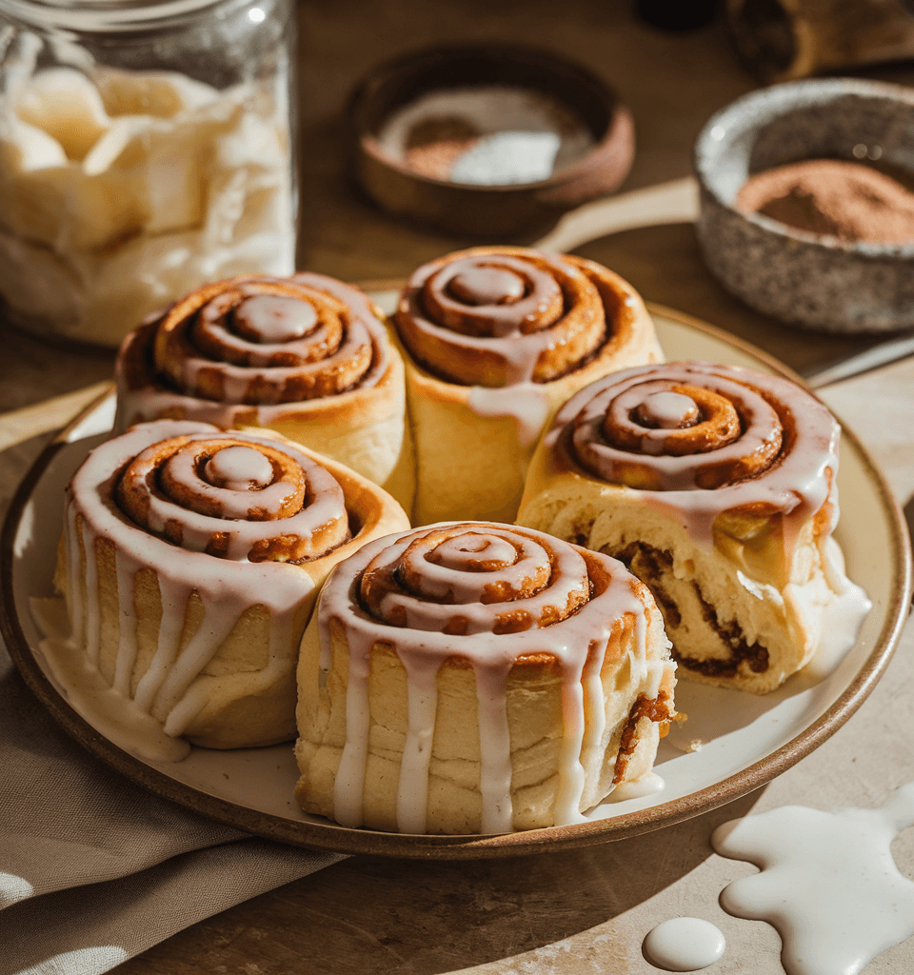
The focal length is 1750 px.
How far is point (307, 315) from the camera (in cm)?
46.3
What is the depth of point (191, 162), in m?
0.54
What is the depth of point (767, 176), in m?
0.63
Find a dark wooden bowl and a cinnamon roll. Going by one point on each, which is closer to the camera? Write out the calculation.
Dark wooden bowl: at (499, 199), depth ≈ 61.5 cm
Cinnamon roll: at (478, 684), depth ≈ 37.0 cm
Compare the depths: 37.0 < 61.5
Closer to the camera: cinnamon roll
